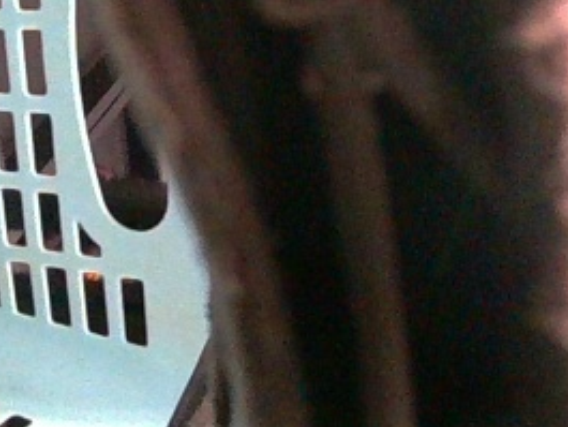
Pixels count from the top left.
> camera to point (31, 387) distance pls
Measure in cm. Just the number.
29
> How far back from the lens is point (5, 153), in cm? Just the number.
28
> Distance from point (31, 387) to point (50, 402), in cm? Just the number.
1
